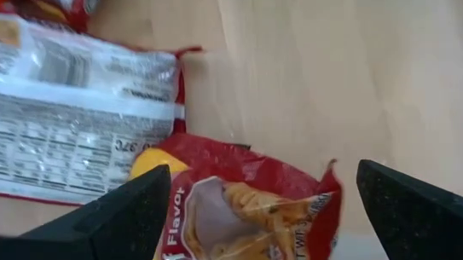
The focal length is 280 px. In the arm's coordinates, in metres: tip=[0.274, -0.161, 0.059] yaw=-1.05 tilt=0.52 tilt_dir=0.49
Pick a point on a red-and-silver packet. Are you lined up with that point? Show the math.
Red-and-silver packet: pixel (65, 115)
Going straight down, the gripper lands at: (248, 179)
Gap right in the image ~ -0.105 m
Gap up in the image ~ 0.035 m
Image right, in the arm's axes = (cos(yaw), sin(yaw)) = (cos(-1.05), sin(-1.05)) = (0.498, -0.867)
Image up, in the arm's axes = (-sin(yaw), cos(yaw)) = (0.867, 0.498)
Move = gap right * image right + gap up * image up = -0.105 * (0.498, -0.867) + 0.035 * (0.867, 0.498) = (-0.022, 0.108) m
Target = tip + move = (0.274, -0.161) + (-0.022, 0.108) = (0.252, -0.053) m
Length of the move = sqrt((-0.022)**2 + 0.108**2) = 0.110 m
Lined up (within 0.02 m)? 0.110 >= 0.02, so no
